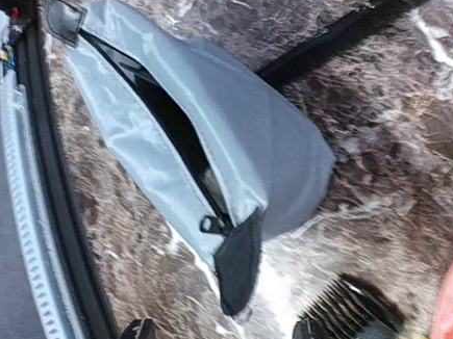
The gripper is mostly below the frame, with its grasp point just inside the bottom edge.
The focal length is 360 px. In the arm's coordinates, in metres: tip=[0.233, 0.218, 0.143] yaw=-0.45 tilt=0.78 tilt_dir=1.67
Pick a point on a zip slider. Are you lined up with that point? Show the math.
Zip slider: at (212, 225)
Going straight down, the gripper lands at: (322, 274)
Gap right in the image ~ -0.026 m
Gap up in the image ~ 0.033 m
Image right, in the arm's axes = (cos(yaw), sin(yaw)) = (cos(-0.45), sin(-0.45)) = (0.900, -0.435)
Image up, in the arm's axes = (-sin(yaw), cos(yaw)) = (0.435, 0.900)
Move = gap right * image right + gap up * image up = -0.026 * (0.900, -0.435) + 0.033 * (0.435, 0.900) = (-0.009, 0.041) m
New position = tip + move = (0.233, 0.218) + (-0.009, 0.041) = (0.224, 0.259) m
Length of the move = sqrt((-0.009)**2 + 0.041**2) = 0.042 m
Lined up (within 0.02 m)? 0.042 >= 0.02, so no
